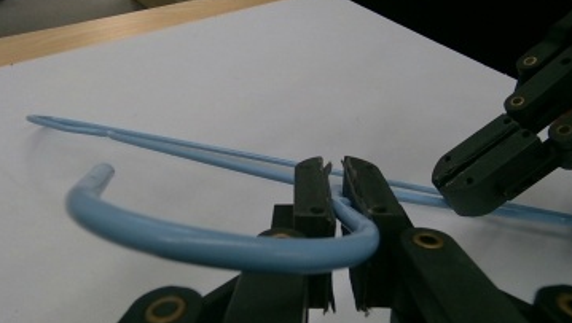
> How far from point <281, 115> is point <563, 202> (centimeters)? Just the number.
22.0
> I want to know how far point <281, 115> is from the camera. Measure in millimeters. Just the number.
282
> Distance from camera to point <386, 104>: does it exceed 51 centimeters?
no
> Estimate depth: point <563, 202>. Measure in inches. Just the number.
9.6
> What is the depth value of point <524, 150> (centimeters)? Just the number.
12.3
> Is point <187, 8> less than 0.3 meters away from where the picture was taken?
no
